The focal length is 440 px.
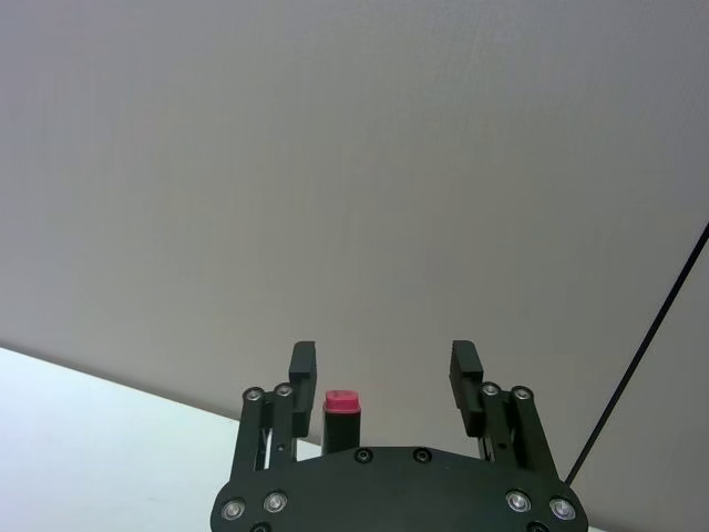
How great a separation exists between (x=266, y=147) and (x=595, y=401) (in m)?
0.255

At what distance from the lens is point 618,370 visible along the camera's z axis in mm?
262

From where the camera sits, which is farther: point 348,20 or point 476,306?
point 476,306

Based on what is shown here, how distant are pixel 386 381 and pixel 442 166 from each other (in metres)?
0.148

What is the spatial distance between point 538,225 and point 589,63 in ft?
0.268

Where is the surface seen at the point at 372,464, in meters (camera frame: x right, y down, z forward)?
(0.004, 0.053, 0.116)

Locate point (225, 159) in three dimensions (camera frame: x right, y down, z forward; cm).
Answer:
(-7.8, -6.3, 25.7)

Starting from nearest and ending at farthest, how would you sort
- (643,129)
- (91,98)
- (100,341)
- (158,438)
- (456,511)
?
(456,511) < (643,129) < (91,98) < (158,438) < (100,341)

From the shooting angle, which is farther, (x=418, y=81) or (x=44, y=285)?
(x=44, y=285)

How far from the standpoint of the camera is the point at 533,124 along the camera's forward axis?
0.219 metres

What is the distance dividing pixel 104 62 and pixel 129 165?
2.32 inches

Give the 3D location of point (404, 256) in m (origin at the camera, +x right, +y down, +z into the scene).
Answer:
(0.029, -0.006, 0.259)

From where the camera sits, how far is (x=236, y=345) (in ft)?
1.012

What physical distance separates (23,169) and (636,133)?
1.200ft

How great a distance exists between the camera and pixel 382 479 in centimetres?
11.2

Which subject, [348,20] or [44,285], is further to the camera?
[44,285]

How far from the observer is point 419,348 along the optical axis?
28.2 cm

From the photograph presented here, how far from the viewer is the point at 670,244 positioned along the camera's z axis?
228mm

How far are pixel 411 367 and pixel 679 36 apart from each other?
223 mm

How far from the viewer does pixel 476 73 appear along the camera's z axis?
215 millimetres

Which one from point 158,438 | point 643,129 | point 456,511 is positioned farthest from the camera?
point 158,438

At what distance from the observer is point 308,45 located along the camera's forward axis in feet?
0.737

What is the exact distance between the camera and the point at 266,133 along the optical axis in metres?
0.246
